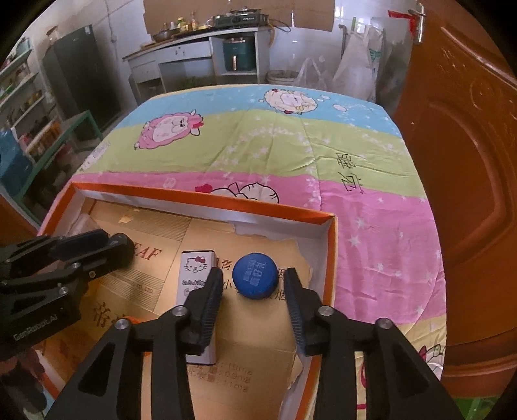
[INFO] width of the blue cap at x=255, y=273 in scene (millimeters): 29
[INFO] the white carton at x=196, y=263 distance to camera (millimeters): 129
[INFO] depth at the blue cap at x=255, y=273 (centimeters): 12
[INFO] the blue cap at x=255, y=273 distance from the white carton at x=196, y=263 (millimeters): 41
